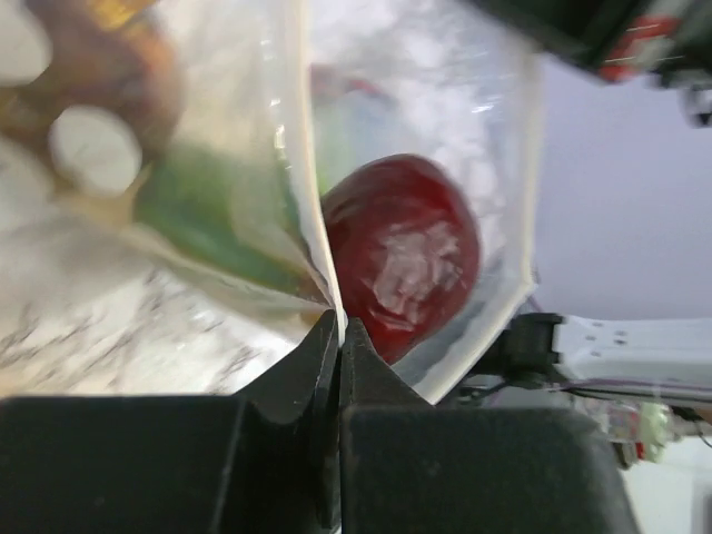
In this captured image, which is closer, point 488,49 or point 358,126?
point 358,126

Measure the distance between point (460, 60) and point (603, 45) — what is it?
23.89 inches

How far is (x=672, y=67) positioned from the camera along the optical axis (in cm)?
17.2

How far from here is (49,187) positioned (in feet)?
0.861

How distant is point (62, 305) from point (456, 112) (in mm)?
581

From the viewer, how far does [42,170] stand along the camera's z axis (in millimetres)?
260

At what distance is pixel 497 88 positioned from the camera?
73.6 cm

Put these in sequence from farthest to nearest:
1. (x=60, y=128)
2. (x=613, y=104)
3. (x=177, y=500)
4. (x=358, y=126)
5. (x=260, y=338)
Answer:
(x=613, y=104) → (x=358, y=126) → (x=260, y=338) → (x=60, y=128) → (x=177, y=500)

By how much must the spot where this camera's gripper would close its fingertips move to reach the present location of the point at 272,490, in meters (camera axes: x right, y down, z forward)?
(-0.004, 0.008, -0.097)

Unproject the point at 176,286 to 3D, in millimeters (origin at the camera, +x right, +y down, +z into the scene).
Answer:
(-134, 10, 318)

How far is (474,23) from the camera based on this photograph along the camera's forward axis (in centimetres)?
70.6

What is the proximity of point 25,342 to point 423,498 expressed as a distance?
297mm

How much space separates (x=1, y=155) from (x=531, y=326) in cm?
52.1

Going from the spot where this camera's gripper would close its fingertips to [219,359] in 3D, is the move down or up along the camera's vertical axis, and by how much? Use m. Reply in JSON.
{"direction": "down", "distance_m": 0.050}

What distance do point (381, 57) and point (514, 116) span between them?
12.51 inches

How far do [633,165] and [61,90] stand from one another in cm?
73.1

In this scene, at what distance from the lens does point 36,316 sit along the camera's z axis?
254mm

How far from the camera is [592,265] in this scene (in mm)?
770

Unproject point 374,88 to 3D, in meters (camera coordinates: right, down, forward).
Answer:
(0.018, -0.211, 0.498)

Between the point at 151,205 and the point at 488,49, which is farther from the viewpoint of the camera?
the point at 488,49

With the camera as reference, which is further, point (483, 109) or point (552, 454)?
point (483, 109)

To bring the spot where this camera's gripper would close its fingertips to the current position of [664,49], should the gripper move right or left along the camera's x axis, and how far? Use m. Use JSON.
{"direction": "right", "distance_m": 0.103}

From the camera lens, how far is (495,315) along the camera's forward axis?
66.3cm

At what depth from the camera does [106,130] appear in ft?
0.894

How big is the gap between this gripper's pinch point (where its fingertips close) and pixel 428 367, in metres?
0.418

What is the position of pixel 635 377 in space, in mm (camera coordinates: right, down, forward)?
(289, 110, 451)

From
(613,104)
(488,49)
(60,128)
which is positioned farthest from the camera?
(488,49)
